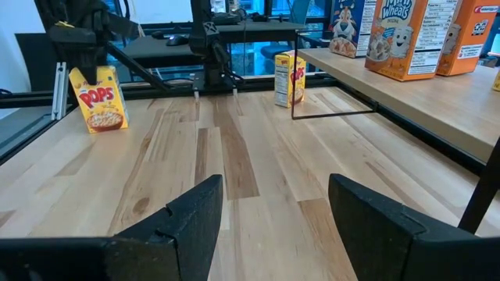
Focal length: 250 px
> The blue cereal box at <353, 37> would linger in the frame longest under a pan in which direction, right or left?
right
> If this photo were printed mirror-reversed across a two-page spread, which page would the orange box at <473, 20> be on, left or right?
left
